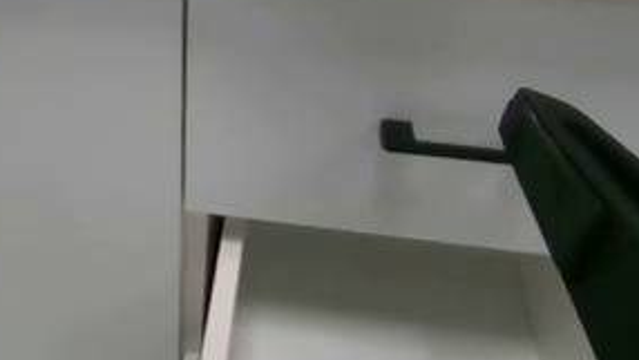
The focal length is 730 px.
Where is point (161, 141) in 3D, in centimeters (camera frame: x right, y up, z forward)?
(-11.3, 2.7, 50.9)

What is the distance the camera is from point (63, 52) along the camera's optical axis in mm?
458

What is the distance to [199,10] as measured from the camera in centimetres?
43.8

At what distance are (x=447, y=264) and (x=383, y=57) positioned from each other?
1.202 ft

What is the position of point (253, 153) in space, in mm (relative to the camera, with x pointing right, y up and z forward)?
(-48, 19, 517)

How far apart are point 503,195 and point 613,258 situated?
1.440 feet

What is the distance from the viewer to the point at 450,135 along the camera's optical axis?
0.51 meters

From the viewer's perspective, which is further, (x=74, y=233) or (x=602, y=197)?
(x=74, y=233)

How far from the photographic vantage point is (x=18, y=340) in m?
0.68

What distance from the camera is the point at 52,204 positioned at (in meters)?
0.55

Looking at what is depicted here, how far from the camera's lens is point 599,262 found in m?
0.11

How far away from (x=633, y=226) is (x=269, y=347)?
0.60 m

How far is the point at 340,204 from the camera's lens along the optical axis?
548 mm

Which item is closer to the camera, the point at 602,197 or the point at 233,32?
the point at 602,197

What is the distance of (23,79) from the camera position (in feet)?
1.55

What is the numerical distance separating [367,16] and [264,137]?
0.369 ft

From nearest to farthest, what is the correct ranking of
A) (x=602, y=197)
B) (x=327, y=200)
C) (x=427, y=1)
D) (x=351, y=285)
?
(x=602, y=197) → (x=427, y=1) → (x=327, y=200) → (x=351, y=285)

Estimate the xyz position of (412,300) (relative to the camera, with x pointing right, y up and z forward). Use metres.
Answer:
(0.085, -0.117, 0.742)

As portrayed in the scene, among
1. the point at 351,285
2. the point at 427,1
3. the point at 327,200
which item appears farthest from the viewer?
the point at 351,285

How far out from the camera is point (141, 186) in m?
0.54

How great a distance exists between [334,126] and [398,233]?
4.44 inches

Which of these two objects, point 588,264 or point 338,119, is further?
point 338,119

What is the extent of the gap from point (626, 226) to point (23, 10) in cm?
41.6
